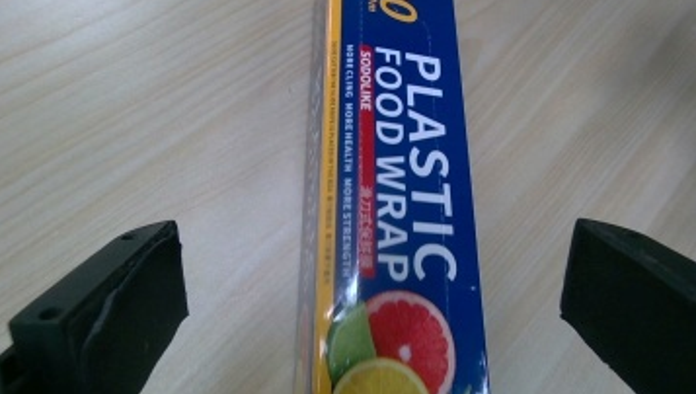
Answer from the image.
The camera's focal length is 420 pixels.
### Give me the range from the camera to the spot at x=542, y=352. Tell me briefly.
It's roughly 18.2 cm from the lens.

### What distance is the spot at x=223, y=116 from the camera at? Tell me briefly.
Looks like 19.3 cm.

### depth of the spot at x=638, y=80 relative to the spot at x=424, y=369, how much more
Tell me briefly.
The spot at x=638, y=80 sits 14.2 cm further back.

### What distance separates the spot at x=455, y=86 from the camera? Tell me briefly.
About 15.7 cm.

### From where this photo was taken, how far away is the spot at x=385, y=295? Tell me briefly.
Its depth is about 12.0 cm.

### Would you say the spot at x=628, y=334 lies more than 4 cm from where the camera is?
yes

